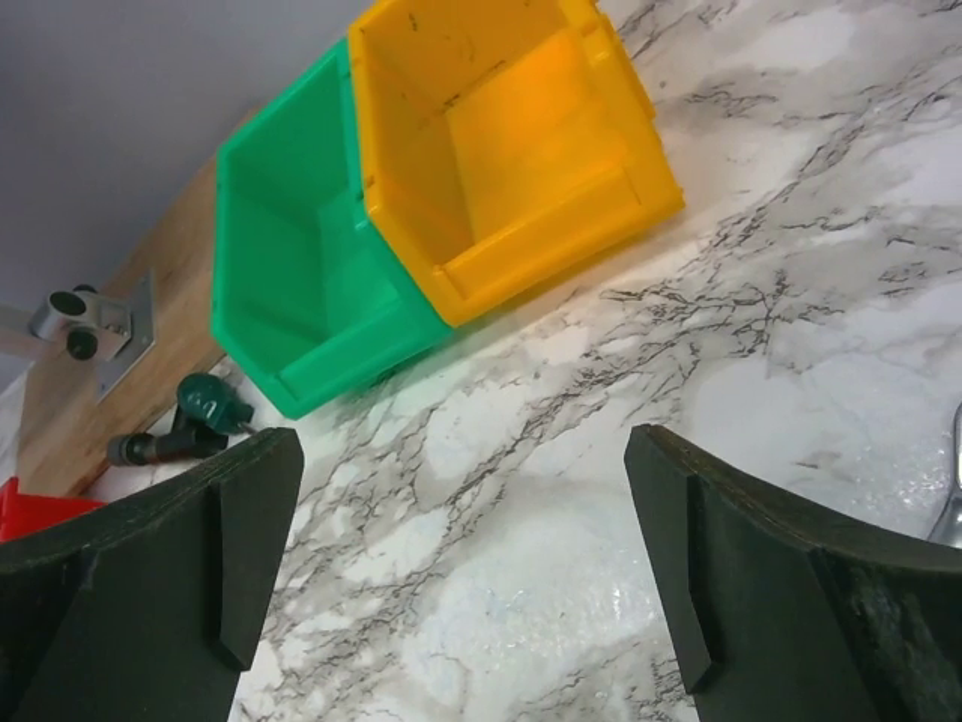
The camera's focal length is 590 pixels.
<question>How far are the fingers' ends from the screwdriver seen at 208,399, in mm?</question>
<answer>About 313 mm</answer>
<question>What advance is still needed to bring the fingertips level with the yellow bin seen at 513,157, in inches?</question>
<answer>About 8.7 in</answer>
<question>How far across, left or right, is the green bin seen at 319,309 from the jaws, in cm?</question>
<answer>Left by 10.0 cm</answer>
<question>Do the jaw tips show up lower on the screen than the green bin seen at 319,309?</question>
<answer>Yes</answer>
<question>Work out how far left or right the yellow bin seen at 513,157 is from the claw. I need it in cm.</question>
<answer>Right by 2.4 cm</answer>
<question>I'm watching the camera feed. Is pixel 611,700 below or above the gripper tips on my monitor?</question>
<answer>Below</answer>
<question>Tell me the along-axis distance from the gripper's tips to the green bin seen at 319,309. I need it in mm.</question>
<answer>About 195 mm</answer>
